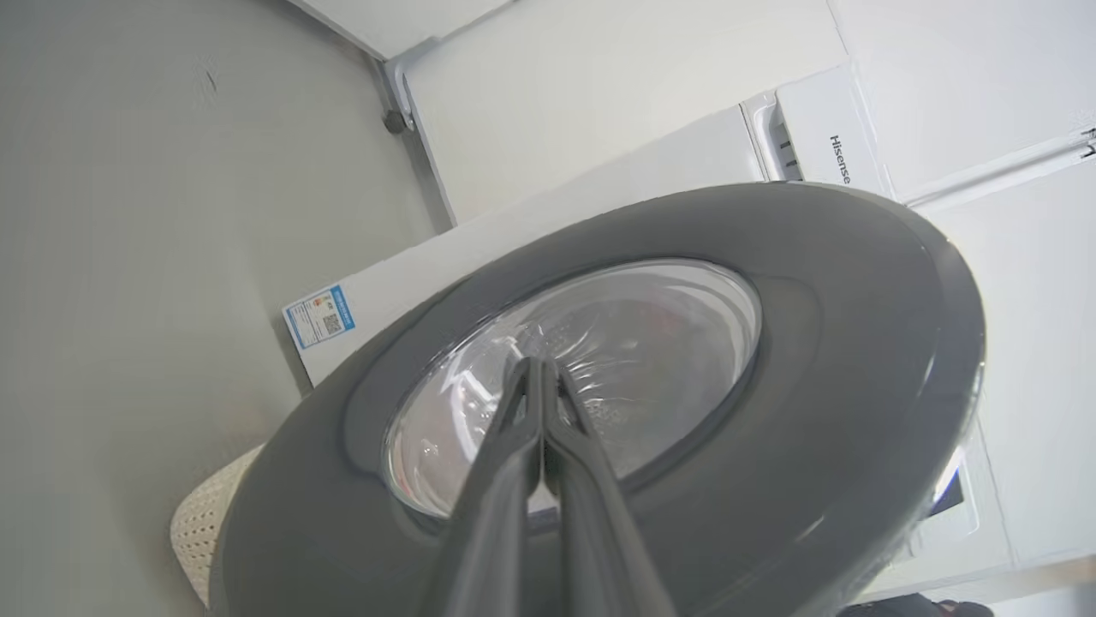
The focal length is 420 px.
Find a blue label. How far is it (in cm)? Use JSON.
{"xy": [319, 318], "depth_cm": 57.8}
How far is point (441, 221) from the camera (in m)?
1.12
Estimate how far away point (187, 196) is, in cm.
48.9
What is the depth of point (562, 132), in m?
1.01
